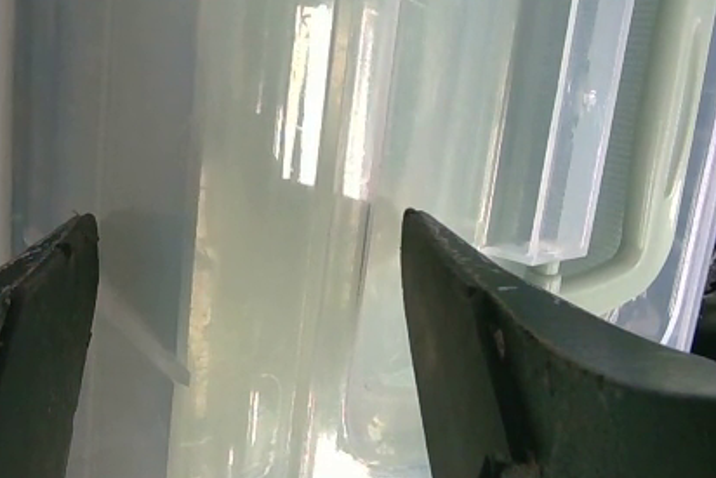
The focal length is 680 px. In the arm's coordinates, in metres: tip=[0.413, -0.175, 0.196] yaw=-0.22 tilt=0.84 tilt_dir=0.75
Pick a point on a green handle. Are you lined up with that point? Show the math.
Green handle: at (643, 249)
Going straight down, the gripper lands at: (249, 232)
Gap right in the picture ≈ 0.114 m
Gap up in the picture ≈ -0.019 m
Picture right, in the arm's axes = (cos(yaw), sin(yaw)) = (cos(-0.22), sin(-0.22)) = (0.976, -0.218)
Picture up, in the arm's axes = (-sin(yaw), cos(yaw)) = (0.218, 0.976)
Move = gap right × picture right + gap up × picture up = 0.114 × (0.976, -0.218) + (-0.019) × (0.218, 0.976) = (0.107, -0.043) m
Goal = tip + move = (0.413, -0.175) + (0.107, -0.043) = (0.520, -0.218) m
Length of the move = √(0.107² + (-0.043)²) = 0.115 m
Lined up (within 0.02 m)? 0.115 ≥ 0.02, so no
